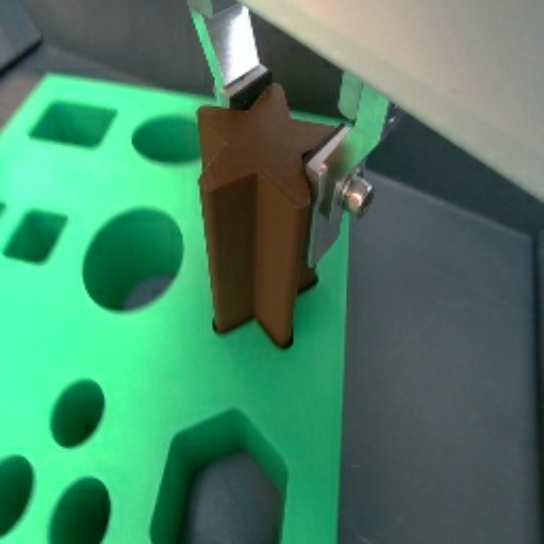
The distance between the lens and the point at x=139, y=141 is 225 mm.
The distance from the camera to the point at x=103, y=477 is 126 mm.
In the comparison between the point at x=347, y=417 and the point at x=30, y=415, the closer to the camera is the point at x=30, y=415.
Between the point at x=336, y=115 and the point at x=179, y=413, the lens is nearest to the point at x=179, y=413.
Seen from the camera, the point at x=162, y=477 lies at a depth of 127 mm.
